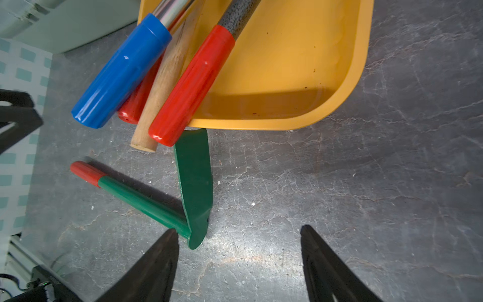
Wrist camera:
In a vertically flipped version of this photo, is the blue grip at pixel (x=126, y=68) on the right or left?

left

In the camera image, does the blue grip at pixel (x=126, y=68) fail to be on the gripper's left?

no

